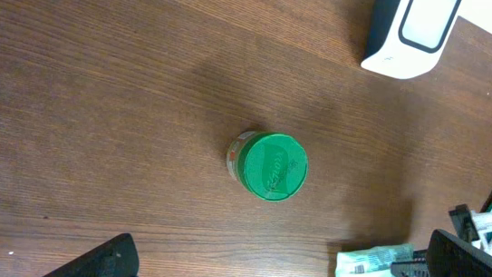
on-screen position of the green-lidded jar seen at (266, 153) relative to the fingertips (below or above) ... above
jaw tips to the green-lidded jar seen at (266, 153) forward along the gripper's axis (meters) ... 0.173
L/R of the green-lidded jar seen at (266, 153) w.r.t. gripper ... left
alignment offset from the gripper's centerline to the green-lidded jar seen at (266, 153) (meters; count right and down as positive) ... -0.017, 0.058
